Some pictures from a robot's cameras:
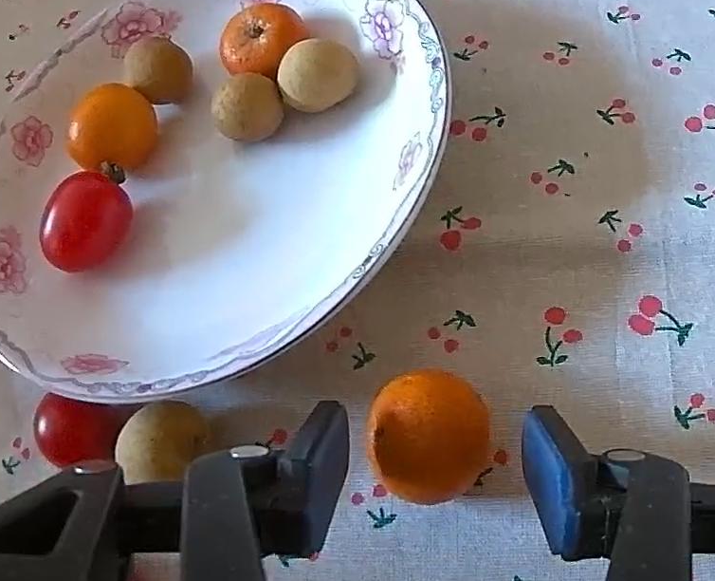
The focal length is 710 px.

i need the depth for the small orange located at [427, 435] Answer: 0.161 m.
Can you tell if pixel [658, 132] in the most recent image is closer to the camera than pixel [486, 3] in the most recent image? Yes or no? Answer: yes
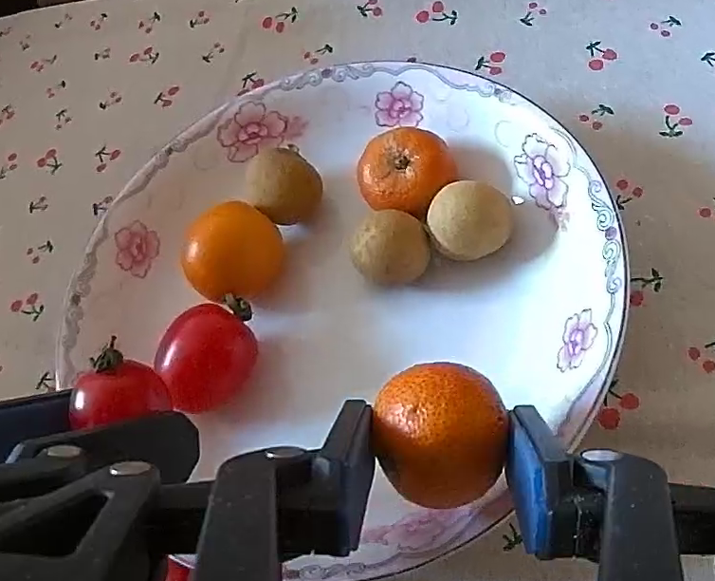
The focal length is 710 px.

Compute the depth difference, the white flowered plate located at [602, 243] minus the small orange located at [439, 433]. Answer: The white flowered plate located at [602, 243] sits 0.064 m further back.
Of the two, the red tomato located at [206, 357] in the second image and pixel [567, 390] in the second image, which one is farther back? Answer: The red tomato located at [206, 357] in the second image lies farther out.
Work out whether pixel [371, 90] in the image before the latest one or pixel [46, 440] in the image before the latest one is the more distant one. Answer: Pixel [371, 90] in the image before the latest one, I'd say.
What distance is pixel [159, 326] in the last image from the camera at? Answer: Estimated at 0.250 m.
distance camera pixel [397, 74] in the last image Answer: 0.256 m.
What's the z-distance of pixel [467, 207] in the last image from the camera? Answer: Maybe 0.221 m.
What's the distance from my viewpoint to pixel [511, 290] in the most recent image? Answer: 0.224 m or so.
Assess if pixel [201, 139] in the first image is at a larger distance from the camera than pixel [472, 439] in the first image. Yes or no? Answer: yes
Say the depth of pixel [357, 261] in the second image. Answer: 0.229 m or so.
